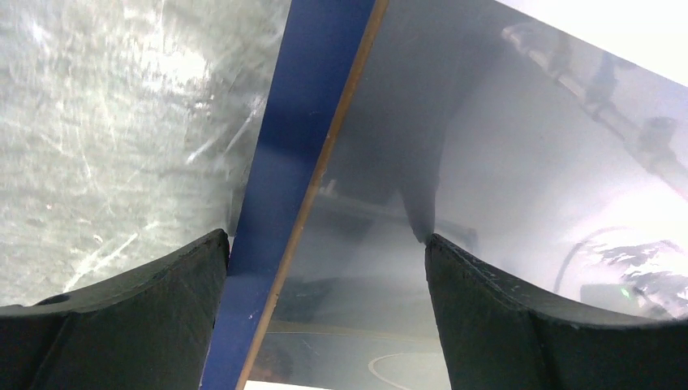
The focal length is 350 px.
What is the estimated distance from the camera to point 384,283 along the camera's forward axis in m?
0.17

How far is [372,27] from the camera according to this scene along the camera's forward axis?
106mm

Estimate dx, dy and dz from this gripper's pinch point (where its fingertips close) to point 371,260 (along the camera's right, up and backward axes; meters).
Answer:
(0.019, -0.011, -0.011)

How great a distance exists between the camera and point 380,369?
21.1 centimetres

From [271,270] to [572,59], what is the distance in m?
0.14

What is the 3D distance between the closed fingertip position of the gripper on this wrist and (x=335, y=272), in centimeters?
2.2

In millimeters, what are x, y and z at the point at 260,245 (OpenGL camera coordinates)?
(-35, -21, -148)

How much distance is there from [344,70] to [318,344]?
14.7 cm

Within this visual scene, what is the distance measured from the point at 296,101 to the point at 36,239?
5.37 inches

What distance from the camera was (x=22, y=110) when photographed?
119 millimetres

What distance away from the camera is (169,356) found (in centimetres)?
9.6

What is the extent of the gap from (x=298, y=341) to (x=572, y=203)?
0.15 metres

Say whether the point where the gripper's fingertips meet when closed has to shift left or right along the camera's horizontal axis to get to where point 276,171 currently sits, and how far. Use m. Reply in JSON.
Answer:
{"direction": "left", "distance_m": 0.019}

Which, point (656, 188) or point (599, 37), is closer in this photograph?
point (599, 37)

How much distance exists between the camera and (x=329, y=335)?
189 millimetres

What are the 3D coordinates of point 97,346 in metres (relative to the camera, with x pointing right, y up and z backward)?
(-0.048, -0.029, -0.068)

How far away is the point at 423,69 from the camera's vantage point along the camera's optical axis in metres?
0.11

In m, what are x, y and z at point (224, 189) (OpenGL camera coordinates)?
(-0.048, 0.003, -0.141)

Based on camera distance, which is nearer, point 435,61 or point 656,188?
point 435,61

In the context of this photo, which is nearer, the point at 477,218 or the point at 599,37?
the point at 599,37

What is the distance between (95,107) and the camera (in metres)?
0.12

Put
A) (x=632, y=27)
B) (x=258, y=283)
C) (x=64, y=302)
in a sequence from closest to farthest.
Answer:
(x=64, y=302)
(x=632, y=27)
(x=258, y=283)

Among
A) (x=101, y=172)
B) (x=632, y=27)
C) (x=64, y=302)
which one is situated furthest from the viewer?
(x=101, y=172)

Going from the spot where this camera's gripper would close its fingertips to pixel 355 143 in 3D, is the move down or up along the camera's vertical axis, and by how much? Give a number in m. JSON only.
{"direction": "up", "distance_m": 0.037}

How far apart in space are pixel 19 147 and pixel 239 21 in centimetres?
9.7

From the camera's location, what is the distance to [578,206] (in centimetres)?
14.7

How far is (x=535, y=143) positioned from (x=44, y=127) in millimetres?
178
